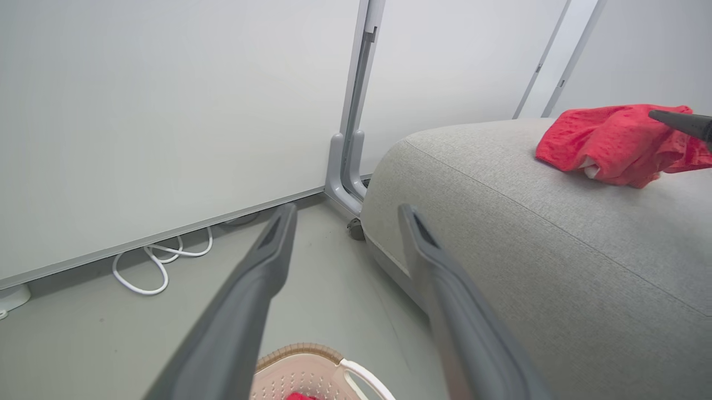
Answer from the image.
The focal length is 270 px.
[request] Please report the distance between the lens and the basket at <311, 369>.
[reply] 34.6 centimeters
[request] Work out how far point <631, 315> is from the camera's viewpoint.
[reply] 26.5 centimeters
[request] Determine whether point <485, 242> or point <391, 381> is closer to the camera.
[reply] point <485, 242>
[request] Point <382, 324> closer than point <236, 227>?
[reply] yes
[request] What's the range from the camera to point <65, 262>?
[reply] 45.0 centimeters
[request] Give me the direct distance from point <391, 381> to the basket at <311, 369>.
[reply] 18.7 centimeters
